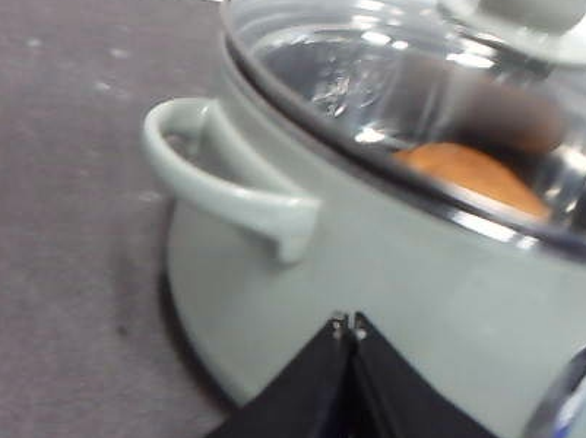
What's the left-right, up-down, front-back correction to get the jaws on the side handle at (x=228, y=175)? Approximately 0.041 m to the left, 0.001 m up and 0.099 m forward.
